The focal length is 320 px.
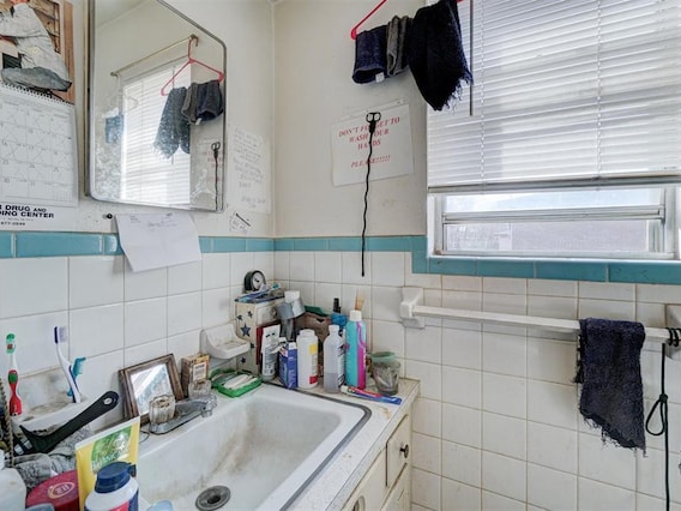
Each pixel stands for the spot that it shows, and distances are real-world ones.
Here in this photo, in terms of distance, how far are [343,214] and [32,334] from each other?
96 centimetres

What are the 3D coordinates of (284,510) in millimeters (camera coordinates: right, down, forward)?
(-102, 468, 582)

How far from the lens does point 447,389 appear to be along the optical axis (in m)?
1.10

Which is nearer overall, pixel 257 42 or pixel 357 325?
pixel 357 325

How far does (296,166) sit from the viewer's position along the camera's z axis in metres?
1.38

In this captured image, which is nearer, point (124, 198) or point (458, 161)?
point (124, 198)

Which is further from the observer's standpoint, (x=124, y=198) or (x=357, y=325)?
(x=357, y=325)

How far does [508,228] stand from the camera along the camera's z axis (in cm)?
110

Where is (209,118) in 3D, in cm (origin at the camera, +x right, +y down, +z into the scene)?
(-47, -49, 112)

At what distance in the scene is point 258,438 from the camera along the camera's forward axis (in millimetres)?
1017

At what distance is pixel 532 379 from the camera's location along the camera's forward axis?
38.6 inches

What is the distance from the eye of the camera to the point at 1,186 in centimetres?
66

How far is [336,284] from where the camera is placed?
1282 mm

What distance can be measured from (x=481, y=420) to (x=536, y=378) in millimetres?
229

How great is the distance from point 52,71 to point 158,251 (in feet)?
1.57

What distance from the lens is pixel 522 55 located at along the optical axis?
1.00 meters

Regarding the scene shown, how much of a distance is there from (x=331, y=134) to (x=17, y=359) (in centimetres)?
115

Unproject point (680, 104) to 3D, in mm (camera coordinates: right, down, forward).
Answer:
(897, -397, 832)

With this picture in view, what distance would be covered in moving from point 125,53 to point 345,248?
2.95ft

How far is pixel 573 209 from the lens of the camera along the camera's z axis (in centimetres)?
100

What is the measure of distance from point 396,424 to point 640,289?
770 mm

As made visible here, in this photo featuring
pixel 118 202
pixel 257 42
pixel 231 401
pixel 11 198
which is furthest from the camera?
pixel 257 42

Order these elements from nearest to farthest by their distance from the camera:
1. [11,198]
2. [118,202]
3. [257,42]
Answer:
[11,198] < [118,202] < [257,42]
